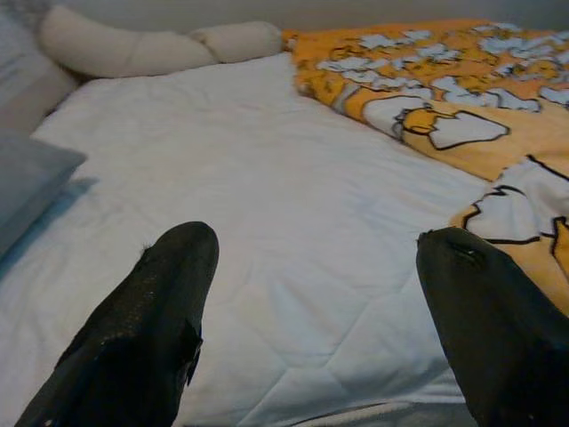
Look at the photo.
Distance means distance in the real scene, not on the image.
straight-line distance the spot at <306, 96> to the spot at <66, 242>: 60.9 cm
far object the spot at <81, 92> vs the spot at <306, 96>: The spot at <81, 92>
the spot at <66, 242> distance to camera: 46.8 cm
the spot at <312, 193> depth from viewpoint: 53.3 cm
